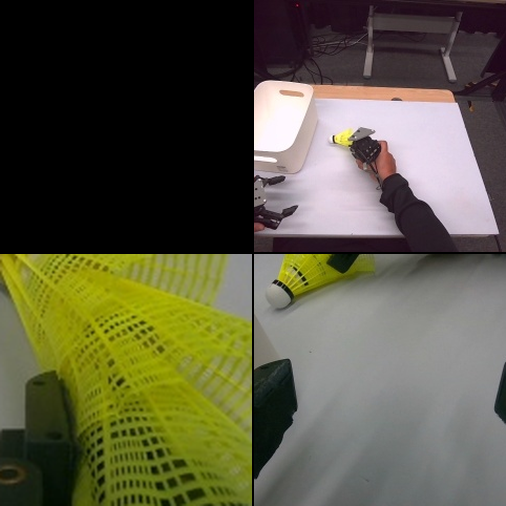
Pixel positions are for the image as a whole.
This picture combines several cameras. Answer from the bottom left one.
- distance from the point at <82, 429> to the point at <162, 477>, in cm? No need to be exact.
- 2 cm
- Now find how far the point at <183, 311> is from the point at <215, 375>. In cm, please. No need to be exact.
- 3 cm
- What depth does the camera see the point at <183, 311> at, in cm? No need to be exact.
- 11 cm
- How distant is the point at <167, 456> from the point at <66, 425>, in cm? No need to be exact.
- 2 cm
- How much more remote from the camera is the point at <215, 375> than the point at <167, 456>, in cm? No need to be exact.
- 6 cm
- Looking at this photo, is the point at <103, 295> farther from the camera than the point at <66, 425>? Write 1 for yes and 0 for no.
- 1
